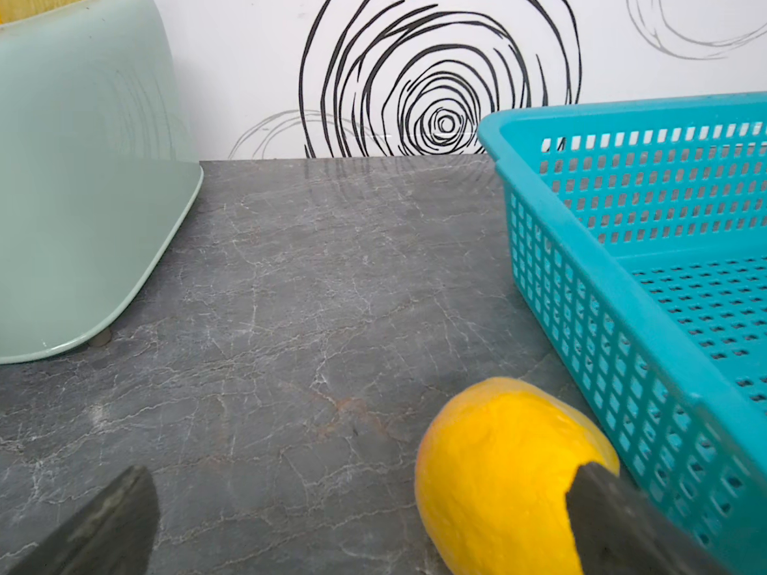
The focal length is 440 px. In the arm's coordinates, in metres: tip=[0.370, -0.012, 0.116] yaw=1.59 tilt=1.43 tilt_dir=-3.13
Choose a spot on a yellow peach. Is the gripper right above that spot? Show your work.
Yellow peach: pixel (497, 496)
Where the gripper would land: below the picture
Offset right in the picture ≈ 0.043 m
Offset up in the picture ≈ 0.021 m
Picture right, in the arm's axes = (cos(yaw), sin(yaw)) = (cos(1.59), sin(1.59)) = (-0.019, 1.000)
Picture up, in the arm's axes = (-sin(yaw), cos(yaw)) = (-1.000, -0.019)
Move = offset right · picture right + offset up · picture up = 0.043 · (-0.019, 1.000) + 0.021 · (-1.000, -0.019) = (-0.022, 0.043) m
Target = tip + move = (0.370, -0.012) + (-0.022, 0.043) = (0.348, 0.031) m
Length of the move = √((-0.022)² + 0.043²) = 0.048 m
Lined up (within 0.02 m)? 0.048 ≥ 0.02, so no
